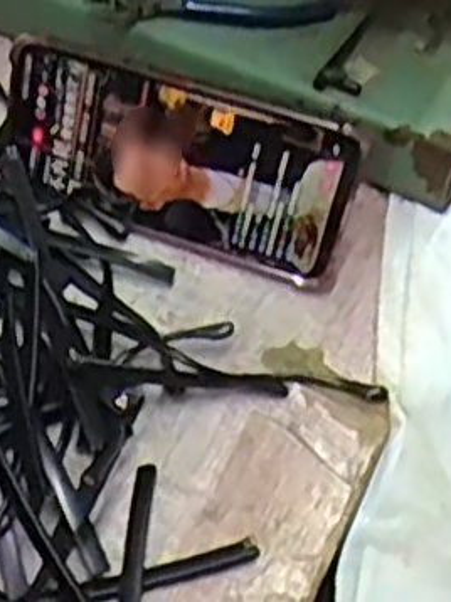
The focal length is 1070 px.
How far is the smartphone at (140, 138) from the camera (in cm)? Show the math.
Opposite edges: (6, 103), (344, 215)
Physical size parallel to the image plane ≈ 16.0 cm
Apparent size = √((344 − 6)² + (215 − 103)²) = 356 px
Distance from the camera = focal length × physical size ÷ apparent size = 1070 × 16.0 ÷ 356 = 48.1 cm
